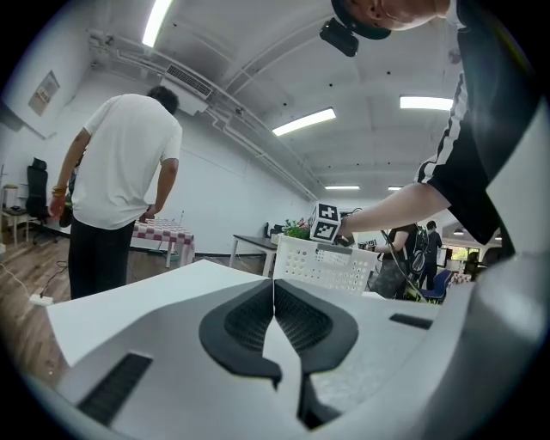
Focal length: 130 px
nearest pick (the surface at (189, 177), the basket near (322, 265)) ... the basket near (322, 265)
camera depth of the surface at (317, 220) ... 1 ft
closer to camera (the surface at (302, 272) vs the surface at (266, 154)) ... the surface at (302, 272)
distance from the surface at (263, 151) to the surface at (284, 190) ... 6 ft
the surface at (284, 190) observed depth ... 15 ft
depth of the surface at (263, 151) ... 10 ft
